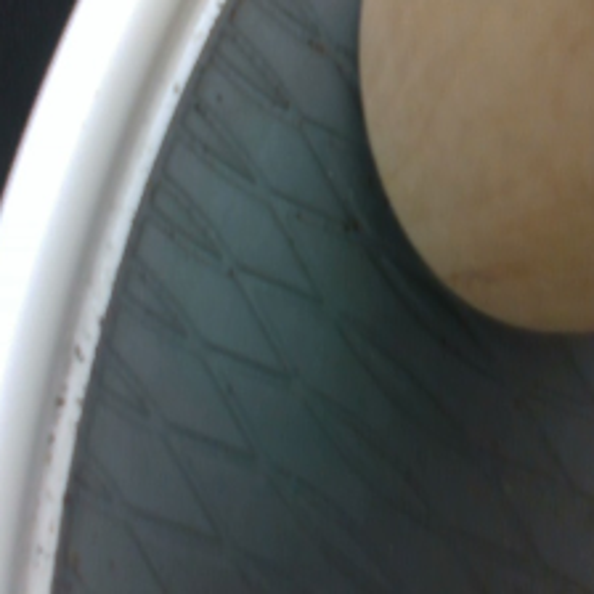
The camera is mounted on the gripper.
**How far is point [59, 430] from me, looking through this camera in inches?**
3.8 in

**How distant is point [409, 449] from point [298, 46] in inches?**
1.9 in

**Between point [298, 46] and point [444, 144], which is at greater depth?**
point [298, 46]

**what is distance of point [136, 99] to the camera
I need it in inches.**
3.9 in

